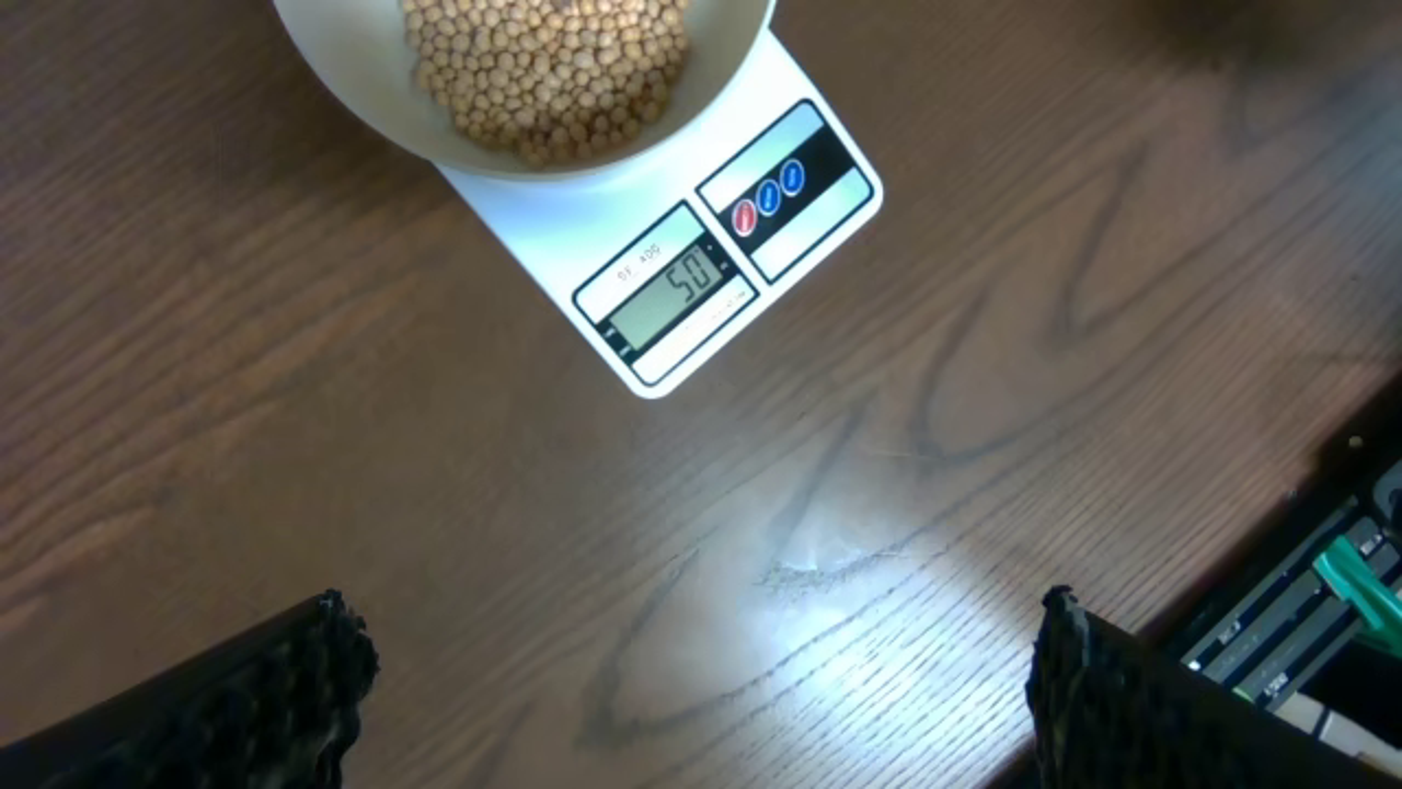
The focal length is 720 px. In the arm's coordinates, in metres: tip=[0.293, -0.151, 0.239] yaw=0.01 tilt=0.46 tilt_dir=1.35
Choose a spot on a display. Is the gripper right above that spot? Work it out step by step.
Display: at (688, 277)
Going straight down, the gripper lands at: (644, 461)
Error right in the image ~ 0.018 m
Error up in the image ~ 0.085 m
Image right, in the arm's axes = (cos(yaw), sin(yaw)) = (cos(0.01), sin(0.01)) = (1.000, 0.010)
Image up, in the arm's axes = (-sin(yaw), cos(yaw)) = (-0.010, 1.000)
Move = error right * image right + error up * image up = 0.018 * (1.000, 0.010) + 0.085 * (-0.010, 1.000) = (0.017, 0.085) m
Target = tip + move = (0.293, -0.151) + (0.017, 0.085) = (0.310, -0.066) m
Length of the move = sqrt(0.017**2 + 0.085**2) = 0.087 m
Lined up (within 0.02 m)? 0.087 >= 0.02, so no
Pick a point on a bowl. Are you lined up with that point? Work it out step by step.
Bowl: at (362, 55)
Going straight down, the gripper lands at: (644, 461)
Error right in the image ~ -0.104 m
Error up in the image ~ 0.152 m
Image right, in the arm's axes = (cos(yaw), sin(yaw)) = (cos(0.01), sin(0.01)) = (1.000, 0.010)
Image up, in the arm's axes = (-sin(yaw), cos(yaw)) = (-0.010, 1.000)
Move = error right * image right + error up * image up = -0.104 * (1.000, 0.010) + 0.152 * (-0.010, 1.000) = (-0.106, 0.151) m
Target = tip + move = (0.293, -0.151) + (-0.106, 0.151) = (0.187, 0.000) m
Length of the move = sqrt((-0.106)**2 + 0.151**2) = 0.184 m
Lined up (within 0.02 m)? 0.184 >= 0.02, so no
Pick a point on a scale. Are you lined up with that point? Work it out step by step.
Scale: at (693, 231)
Going straight down, the gripper lands at: (644, 461)
Error right in the image ~ 0.020 m
Error up in the image ~ 0.105 m
Image right, in the arm's axes = (cos(yaw), sin(yaw)) = (cos(0.01), sin(0.01)) = (1.000, 0.010)
Image up, in the arm's axes = (-sin(yaw), cos(yaw)) = (-0.010, 1.000)
Move = error right * image right + error up * image up = 0.020 * (1.000, 0.010) + 0.105 * (-0.010, 1.000) = (0.019, 0.105) m
Target = tip + move = (0.293, -0.151) + (0.019, 0.105) = (0.312, -0.046) m
Length of the move = sqrt(0.019**2 + 0.105**2) = 0.107 m
Lined up (within 0.02 m)? 0.107 >= 0.02, so no
